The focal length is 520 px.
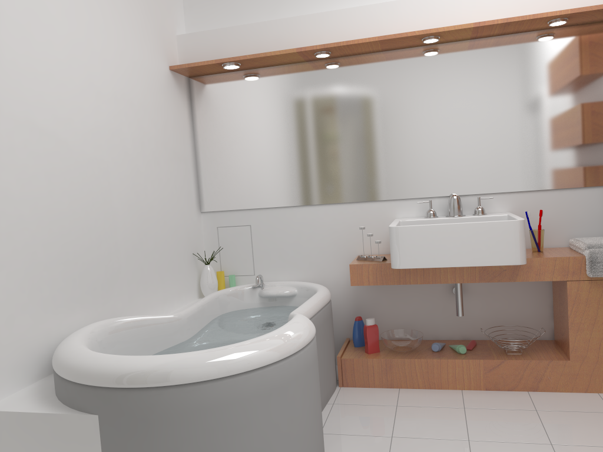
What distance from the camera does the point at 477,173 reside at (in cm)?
304

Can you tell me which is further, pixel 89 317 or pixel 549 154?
pixel 549 154

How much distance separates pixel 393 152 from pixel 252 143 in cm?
90

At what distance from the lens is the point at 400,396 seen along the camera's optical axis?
280 centimetres

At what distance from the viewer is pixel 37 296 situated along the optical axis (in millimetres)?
2030

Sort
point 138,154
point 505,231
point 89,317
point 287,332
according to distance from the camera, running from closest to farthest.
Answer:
point 287,332, point 89,317, point 505,231, point 138,154

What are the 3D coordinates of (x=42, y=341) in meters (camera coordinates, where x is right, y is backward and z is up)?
(-1.01, -2.04, -0.45)

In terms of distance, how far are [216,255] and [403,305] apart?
1.27 m

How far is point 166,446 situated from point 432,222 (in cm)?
195

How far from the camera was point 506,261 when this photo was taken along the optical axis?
2.54 m

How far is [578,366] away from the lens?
2.68 metres

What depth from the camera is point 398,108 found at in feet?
10.2

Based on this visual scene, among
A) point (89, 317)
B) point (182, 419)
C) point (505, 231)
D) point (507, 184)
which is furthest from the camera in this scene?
point (507, 184)

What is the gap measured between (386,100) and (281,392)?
78.0 inches

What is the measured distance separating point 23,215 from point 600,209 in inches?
113

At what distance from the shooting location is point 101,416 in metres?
1.64

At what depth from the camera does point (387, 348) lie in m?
3.10

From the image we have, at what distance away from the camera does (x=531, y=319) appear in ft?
10.0

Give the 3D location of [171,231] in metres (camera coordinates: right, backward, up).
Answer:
(-0.77, -3.09, -0.03)

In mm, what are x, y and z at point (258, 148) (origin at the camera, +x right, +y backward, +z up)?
(-274, -3350, 497)

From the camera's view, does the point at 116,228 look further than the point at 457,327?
No

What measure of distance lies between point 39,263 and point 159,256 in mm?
918

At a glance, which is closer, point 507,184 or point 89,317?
point 89,317
